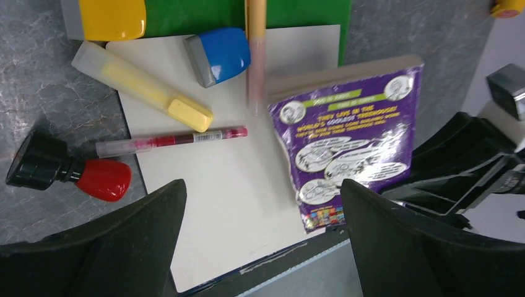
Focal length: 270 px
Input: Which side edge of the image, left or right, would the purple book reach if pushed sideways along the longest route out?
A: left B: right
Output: A
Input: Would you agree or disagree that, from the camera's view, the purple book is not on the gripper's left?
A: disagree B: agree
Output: B
